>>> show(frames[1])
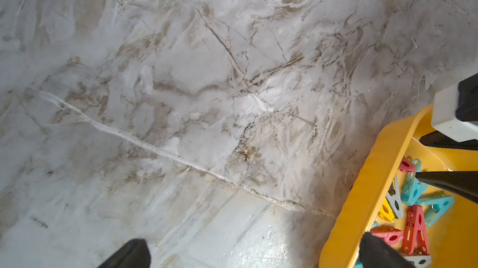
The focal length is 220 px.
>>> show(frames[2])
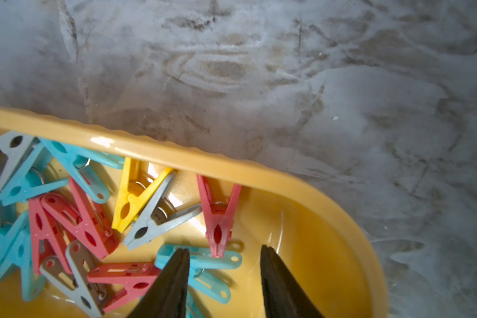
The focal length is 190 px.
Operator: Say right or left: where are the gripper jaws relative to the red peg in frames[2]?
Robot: right
